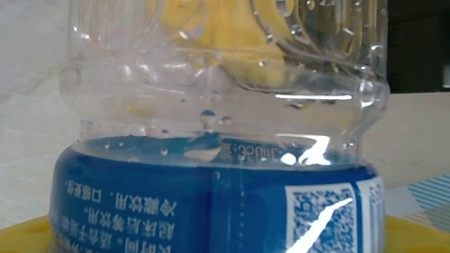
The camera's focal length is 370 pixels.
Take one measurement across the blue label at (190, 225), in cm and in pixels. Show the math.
Physical size ≈ 5.6 cm
Edge pixels: (52, 225), (383, 225)
Size in the image = 383 - 52 = 331 px
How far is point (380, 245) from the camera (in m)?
0.063
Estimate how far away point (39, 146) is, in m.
0.306
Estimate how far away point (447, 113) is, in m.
0.333
